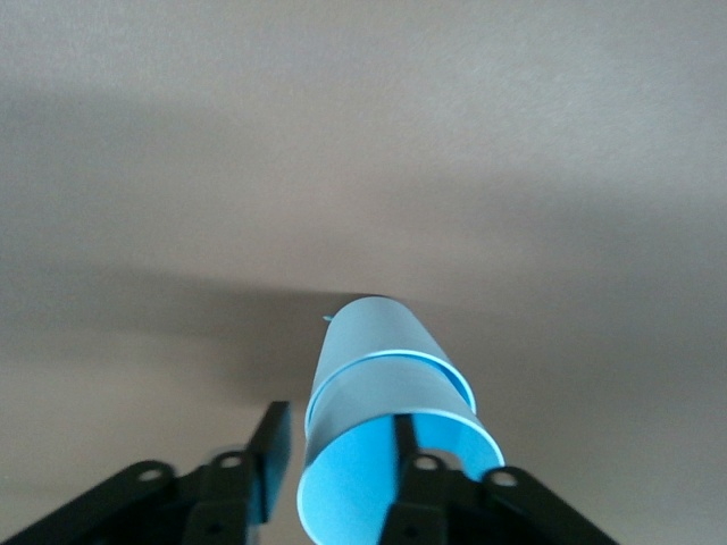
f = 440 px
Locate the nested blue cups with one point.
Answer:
<385, 426>
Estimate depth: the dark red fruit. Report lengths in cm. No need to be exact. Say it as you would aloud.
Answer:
Dark red fruit not found.
